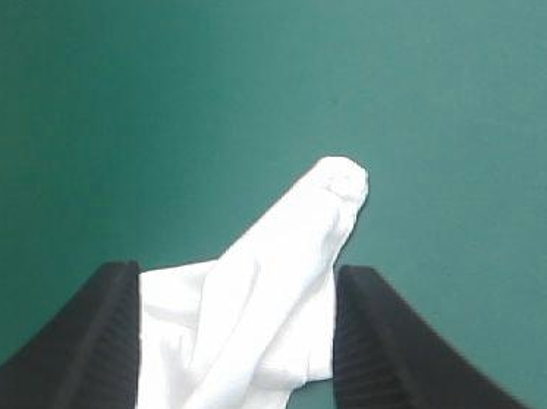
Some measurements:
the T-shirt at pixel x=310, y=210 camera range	41.6cm
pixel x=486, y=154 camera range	41.8cm
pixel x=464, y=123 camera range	42.5cm
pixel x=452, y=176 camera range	41.8cm
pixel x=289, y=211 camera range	41.6cm
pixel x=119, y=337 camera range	10.3cm
